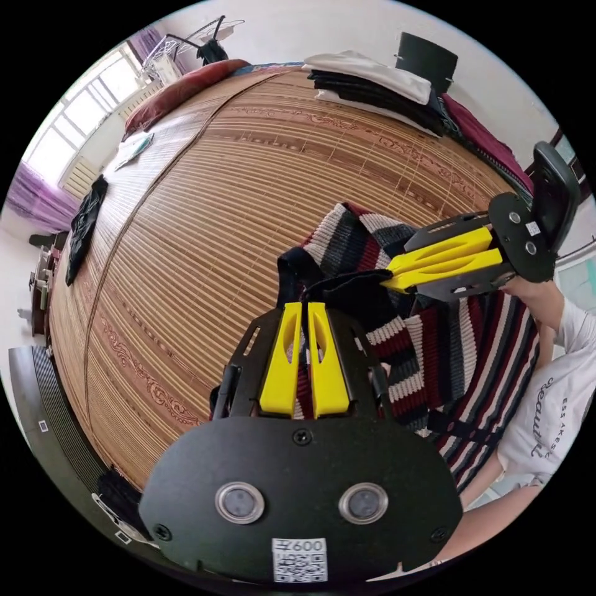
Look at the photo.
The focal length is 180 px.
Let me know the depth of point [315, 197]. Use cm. About 32.2 cm
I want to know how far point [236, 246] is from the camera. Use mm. About 324 mm
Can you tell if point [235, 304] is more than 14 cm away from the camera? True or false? True
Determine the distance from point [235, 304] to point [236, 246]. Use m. About 0.115 m
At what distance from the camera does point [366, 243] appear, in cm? About 30.2 cm
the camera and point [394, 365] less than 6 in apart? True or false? False
